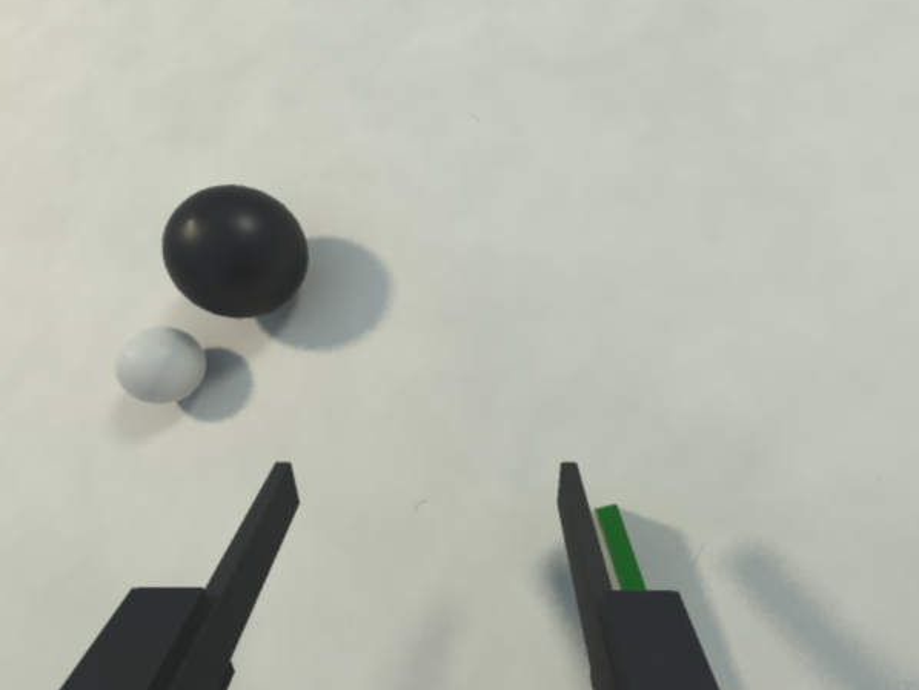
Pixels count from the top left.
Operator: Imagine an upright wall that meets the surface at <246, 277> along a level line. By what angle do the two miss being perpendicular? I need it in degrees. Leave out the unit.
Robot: 64
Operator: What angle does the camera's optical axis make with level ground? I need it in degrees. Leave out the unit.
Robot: 68
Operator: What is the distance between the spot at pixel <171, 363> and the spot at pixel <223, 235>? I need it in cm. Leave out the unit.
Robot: 7.1
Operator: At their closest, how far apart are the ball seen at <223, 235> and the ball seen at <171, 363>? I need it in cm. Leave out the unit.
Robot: 1.7
